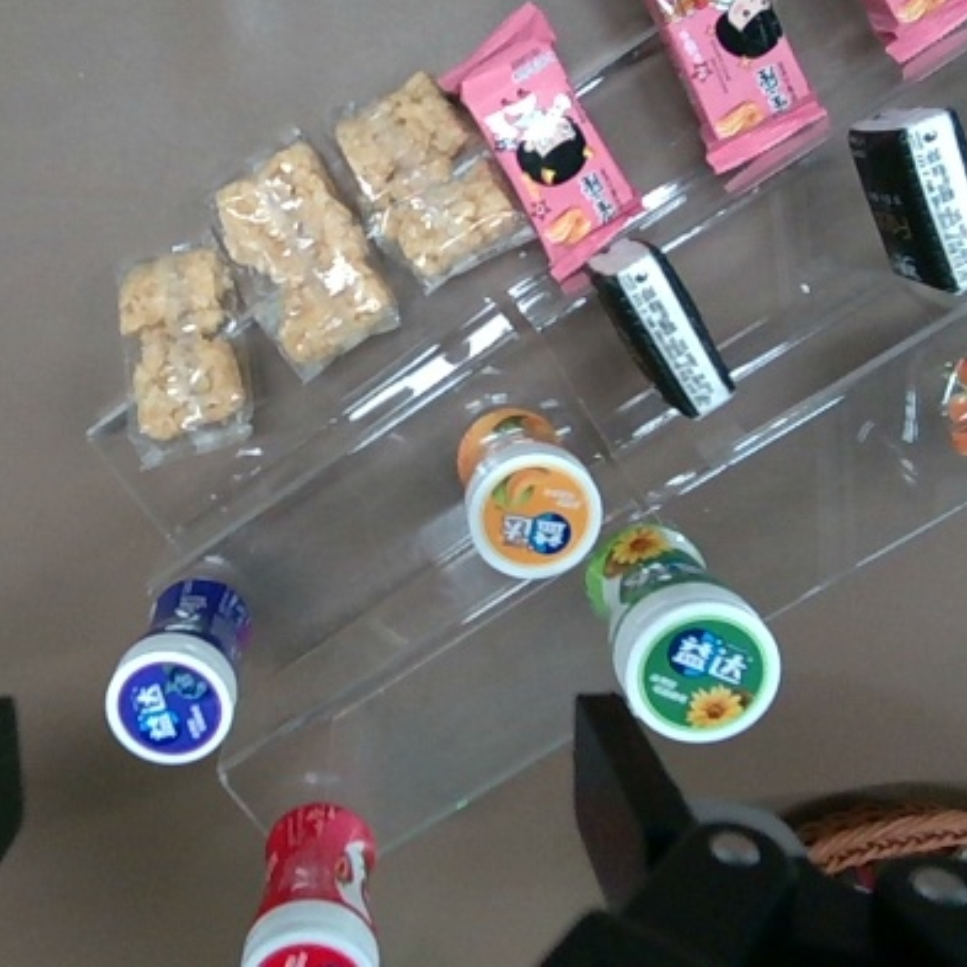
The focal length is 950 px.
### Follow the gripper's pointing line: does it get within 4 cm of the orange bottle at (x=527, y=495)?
nope

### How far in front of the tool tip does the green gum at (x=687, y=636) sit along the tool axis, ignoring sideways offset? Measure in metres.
around 0.170 m

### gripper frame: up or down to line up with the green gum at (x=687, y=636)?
down

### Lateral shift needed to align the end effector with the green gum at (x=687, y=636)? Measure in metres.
0.121 m to the right

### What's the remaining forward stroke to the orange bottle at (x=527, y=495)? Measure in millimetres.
around 230 mm

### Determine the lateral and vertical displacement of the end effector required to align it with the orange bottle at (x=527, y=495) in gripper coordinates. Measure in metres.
0.075 m to the right, 0.024 m down

